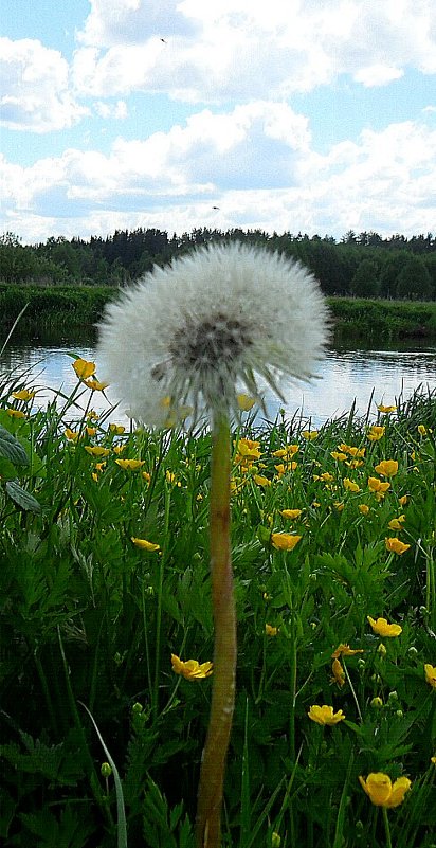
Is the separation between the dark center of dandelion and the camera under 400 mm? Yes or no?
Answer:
yes
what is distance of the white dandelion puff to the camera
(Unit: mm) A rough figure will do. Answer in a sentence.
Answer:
That's 239 mm.
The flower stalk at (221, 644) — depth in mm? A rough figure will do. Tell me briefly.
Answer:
Looks like 229 mm.
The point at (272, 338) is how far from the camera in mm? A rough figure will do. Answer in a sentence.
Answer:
It's roughly 241 mm from the lens.
